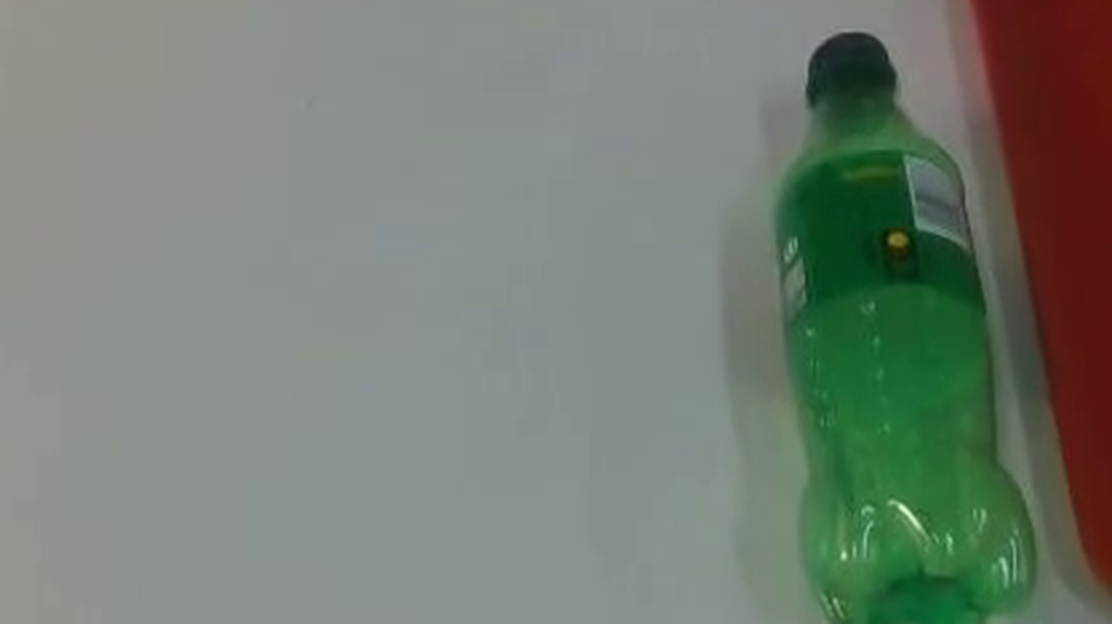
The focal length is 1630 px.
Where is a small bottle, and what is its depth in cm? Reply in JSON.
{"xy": [889, 356], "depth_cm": 48.1}
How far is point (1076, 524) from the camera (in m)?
0.50
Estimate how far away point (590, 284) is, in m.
0.57
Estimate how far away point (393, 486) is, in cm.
52.0
